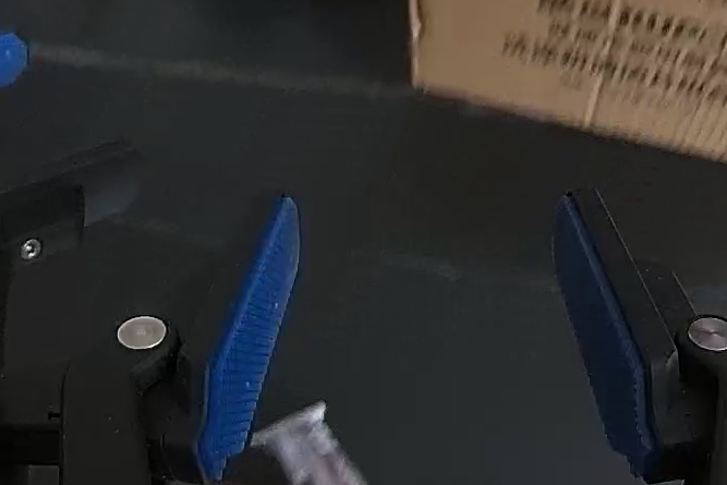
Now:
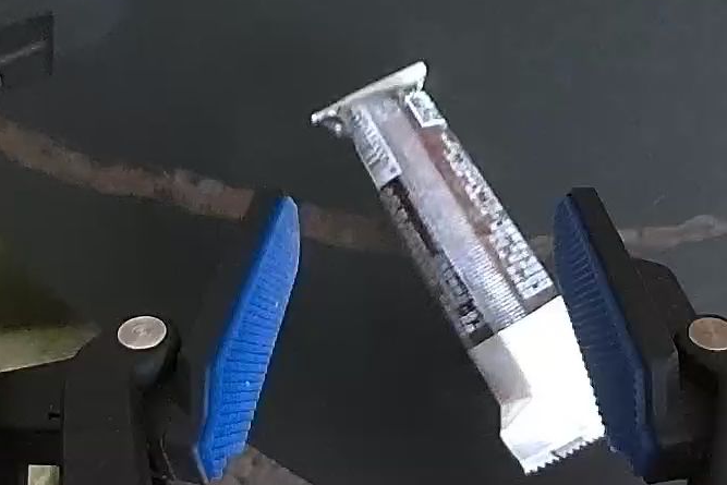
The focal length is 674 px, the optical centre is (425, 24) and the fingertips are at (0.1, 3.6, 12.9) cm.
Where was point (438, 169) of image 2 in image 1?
[332, 475]
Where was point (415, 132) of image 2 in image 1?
[317, 454]
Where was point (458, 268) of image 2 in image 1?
out of view
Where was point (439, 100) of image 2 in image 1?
[333, 430]
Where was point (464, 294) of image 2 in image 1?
out of view
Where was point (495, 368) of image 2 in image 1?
out of view
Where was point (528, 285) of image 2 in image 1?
out of view
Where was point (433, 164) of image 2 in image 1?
[329, 472]
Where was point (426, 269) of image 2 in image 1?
out of view
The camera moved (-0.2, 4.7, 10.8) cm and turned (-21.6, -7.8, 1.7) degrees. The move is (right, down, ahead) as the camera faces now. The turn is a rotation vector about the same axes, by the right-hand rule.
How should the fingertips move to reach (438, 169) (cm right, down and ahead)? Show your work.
Same point in image 1: (332, 475)
Lens distortion: too large to triangulate
Estimated depth ≈ 15.8 cm
Right of the camera = (x - centre x) * depth / focal length = (438 - 425) * 15.8 / 674 = 0.3 cm
Down from the camera = (y - centre y) * depth / focal length = (169 - 24) * 15.8 / 674 = 3.4 cm
From the fingertips = (right, down, depth) - fingertips = (0.3, 3.4, 15.8) - (0.1, 3.6, 12.9) = (0.2, -0.2, 2.9) cm
If I closed now, would that point be between the fingertips? no
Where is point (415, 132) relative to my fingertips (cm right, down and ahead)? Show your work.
Same point in image 1: (317, 454)
Lens distortion: too large to triangulate
Estimated depth ≈ 16.3 cm
Right of the camera = (x - centre x) * depth / focal length = (415 - 425) * 16.3 / 674 = -0.2 cm
Down from the camera = (y - centre y) * depth / focal length = (132 - 24) * 16.3 / 674 = 2.6 cm
From the fingertips = (right, down, depth) - fingertips = (-0.2, 2.6, 16.3) - (0.1, 3.6, 12.9) = (-0.3, -1.0, 3.4) cm
If I closed now, would that point be between the fingertips? no
